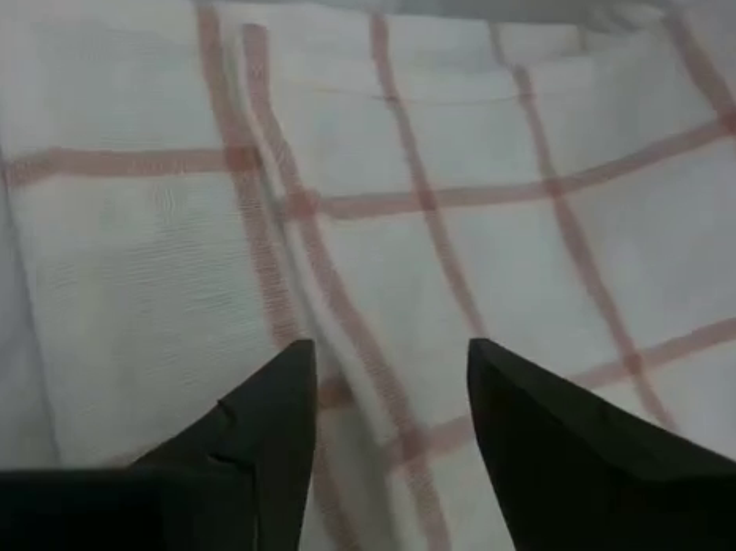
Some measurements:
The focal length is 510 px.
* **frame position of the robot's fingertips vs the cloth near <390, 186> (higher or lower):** Lower.
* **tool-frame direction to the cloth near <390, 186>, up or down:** Up.
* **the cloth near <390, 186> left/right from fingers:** 4 millimetres to the right.
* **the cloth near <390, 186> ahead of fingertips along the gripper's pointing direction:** 54 millimetres.
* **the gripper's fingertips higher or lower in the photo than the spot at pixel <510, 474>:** Higher.
